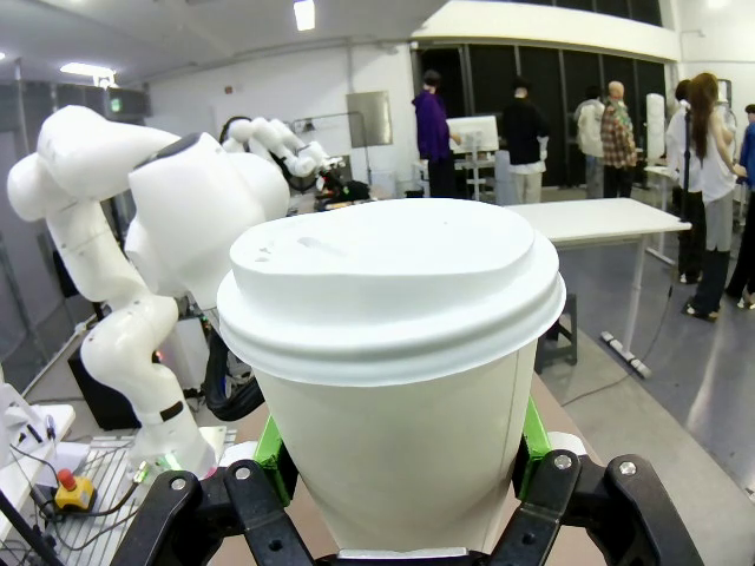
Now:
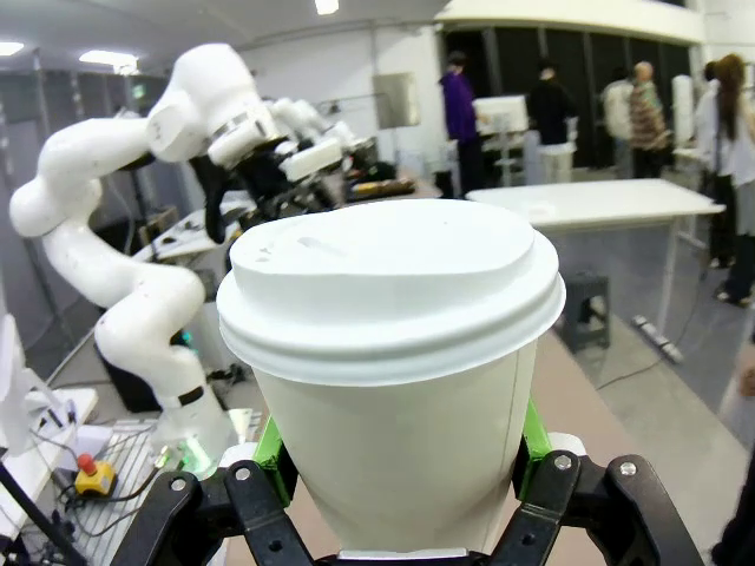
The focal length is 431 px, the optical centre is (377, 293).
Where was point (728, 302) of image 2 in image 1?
[696, 316]
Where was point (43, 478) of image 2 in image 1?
[23, 492]
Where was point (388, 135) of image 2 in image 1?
[361, 153]
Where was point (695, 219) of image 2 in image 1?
[664, 237]
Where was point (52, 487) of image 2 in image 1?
[32, 502]
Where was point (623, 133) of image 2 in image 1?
[595, 152]
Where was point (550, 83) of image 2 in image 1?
[523, 102]
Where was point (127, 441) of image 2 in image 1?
[105, 457]
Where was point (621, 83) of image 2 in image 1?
[593, 102]
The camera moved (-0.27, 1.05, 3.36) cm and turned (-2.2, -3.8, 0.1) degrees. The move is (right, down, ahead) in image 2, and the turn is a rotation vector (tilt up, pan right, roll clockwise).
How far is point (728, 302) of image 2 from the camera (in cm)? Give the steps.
Same point in image 1: (696, 316)
Lens distortion: too large to triangulate
Depth by eye ≈ 231.6 cm
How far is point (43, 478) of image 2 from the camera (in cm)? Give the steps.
Same point in image 1: (23, 492)
Lens distortion: too large to triangulate
Depth by eye ≈ 64.1 cm
